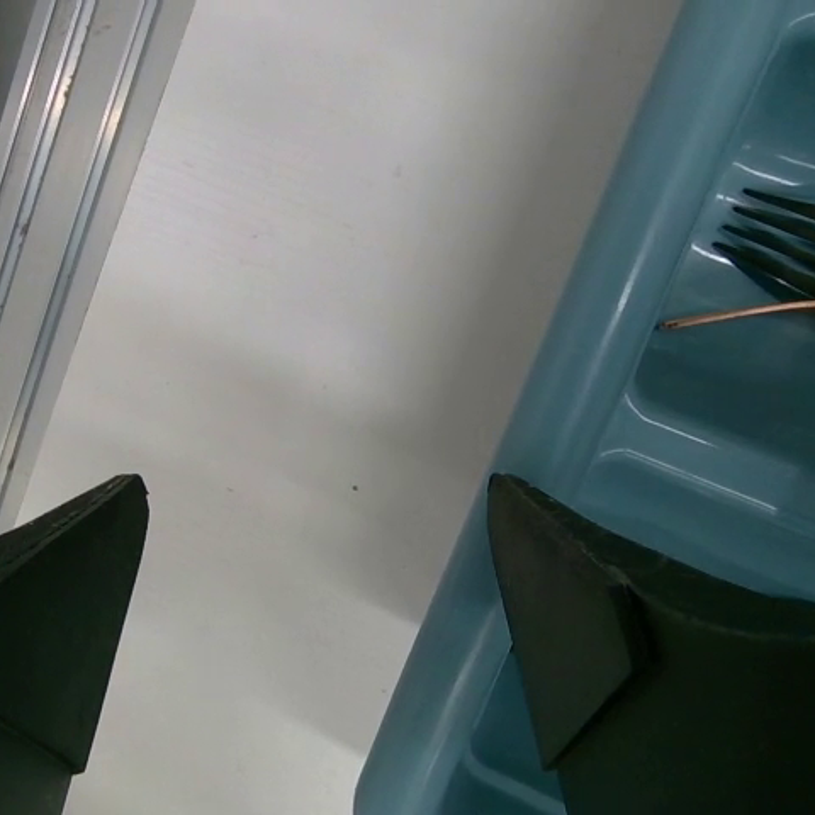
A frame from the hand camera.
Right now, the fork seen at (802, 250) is 17.5 centimeters from the gripper tips.
